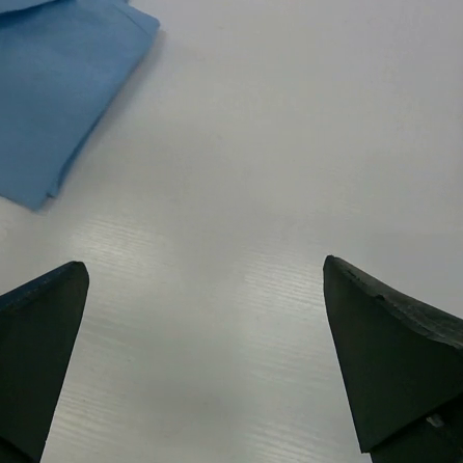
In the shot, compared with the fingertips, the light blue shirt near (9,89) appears higher.
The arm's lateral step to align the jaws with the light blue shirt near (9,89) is 17.0 cm to the left.
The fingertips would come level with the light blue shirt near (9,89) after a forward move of 22.4 cm.
